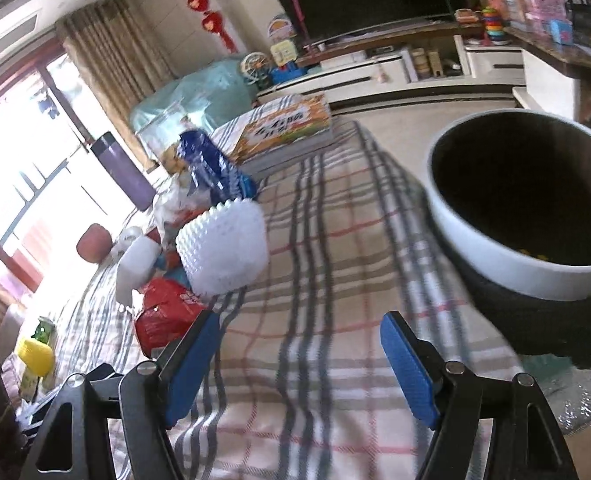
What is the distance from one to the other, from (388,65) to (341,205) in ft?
5.106

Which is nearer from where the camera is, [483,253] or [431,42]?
[483,253]

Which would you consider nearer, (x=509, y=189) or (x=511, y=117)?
(x=511, y=117)

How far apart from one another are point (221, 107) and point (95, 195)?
232.5cm

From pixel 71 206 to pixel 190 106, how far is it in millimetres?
2201

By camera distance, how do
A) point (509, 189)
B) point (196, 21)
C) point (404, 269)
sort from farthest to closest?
point (196, 21) > point (509, 189) > point (404, 269)

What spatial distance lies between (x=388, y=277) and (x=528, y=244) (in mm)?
178

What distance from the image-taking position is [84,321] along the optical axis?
0.327 m

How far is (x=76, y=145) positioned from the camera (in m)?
2.392

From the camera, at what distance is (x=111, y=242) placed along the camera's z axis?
491mm

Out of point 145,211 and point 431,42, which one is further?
point 431,42

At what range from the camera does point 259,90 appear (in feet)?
6.094

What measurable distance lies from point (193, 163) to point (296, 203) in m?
0.111

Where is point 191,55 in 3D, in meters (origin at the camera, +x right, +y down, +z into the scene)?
(-1.007, -1.790, 2.023)

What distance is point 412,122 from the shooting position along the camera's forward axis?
1255 millimetres

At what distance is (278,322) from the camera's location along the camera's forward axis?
7.07 inches

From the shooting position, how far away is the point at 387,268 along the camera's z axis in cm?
16.5

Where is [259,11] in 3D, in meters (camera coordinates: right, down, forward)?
(-0.286, -1.800, 1.544)

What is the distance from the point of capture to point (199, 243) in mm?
205

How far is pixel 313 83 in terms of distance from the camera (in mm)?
1592

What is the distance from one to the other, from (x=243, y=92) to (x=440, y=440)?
7.067 ft

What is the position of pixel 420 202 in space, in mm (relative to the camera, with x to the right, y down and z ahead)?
(92, -28, 185)

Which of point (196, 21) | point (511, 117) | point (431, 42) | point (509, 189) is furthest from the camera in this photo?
point (196, 21)
